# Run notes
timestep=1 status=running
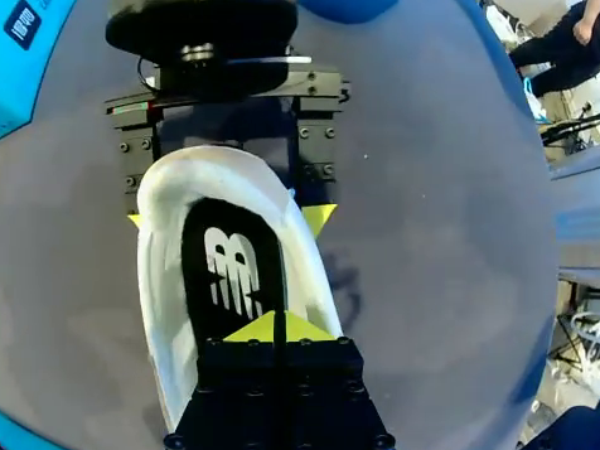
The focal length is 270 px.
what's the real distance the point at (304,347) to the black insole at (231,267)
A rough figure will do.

About 3 in

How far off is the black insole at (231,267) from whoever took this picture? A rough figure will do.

About 6 in

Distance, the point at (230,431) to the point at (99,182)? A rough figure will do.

About 8 in

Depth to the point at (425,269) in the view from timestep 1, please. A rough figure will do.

About 8 in

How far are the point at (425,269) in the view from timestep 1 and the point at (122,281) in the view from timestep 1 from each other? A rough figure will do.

About 10 in

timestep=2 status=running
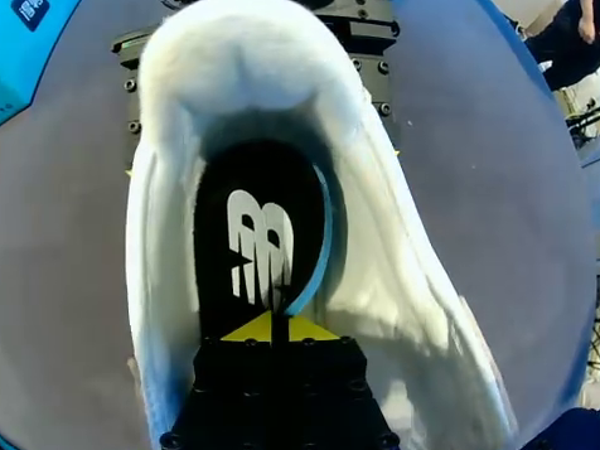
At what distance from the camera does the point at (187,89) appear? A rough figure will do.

About 2 in

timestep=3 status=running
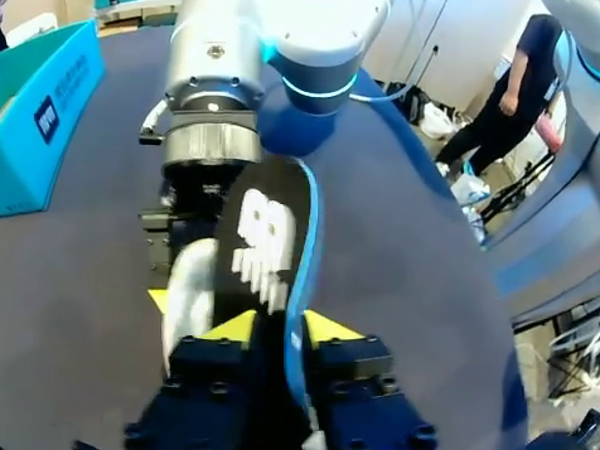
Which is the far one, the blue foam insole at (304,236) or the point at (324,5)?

The point at (324,5)

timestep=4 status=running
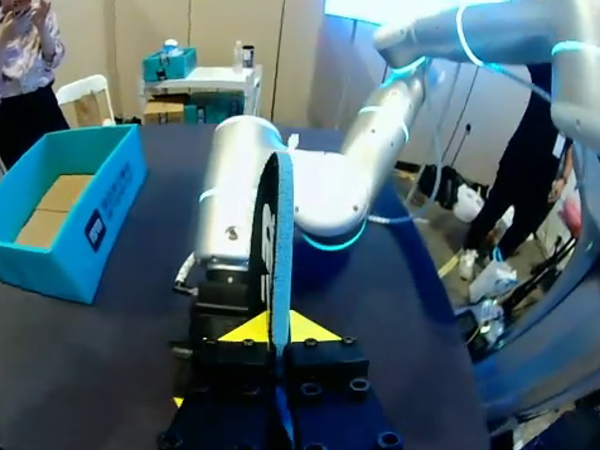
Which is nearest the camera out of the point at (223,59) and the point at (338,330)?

The point at (338,330)

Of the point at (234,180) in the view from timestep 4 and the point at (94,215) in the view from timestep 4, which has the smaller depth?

The point at (234,180) in the view from timestep 4

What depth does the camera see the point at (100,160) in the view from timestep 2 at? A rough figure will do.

About 6 in

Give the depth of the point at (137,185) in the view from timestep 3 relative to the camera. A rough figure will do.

About 11 in

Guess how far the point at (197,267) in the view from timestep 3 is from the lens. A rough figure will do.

About 6 in

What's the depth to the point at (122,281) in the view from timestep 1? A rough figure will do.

About 7 in

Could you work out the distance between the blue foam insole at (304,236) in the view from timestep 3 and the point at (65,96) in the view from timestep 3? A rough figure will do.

About 17 in

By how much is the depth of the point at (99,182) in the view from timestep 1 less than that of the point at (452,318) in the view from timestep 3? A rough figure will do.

5 in

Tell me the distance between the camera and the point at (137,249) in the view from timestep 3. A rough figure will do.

About 10 in

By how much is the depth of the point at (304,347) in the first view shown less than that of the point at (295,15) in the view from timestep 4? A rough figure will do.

53 in

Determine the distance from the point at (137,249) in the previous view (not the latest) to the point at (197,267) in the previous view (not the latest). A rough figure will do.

About 6 in

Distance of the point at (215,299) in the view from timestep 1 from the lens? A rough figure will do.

About 6 in

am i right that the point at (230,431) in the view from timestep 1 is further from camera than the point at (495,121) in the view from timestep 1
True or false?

False

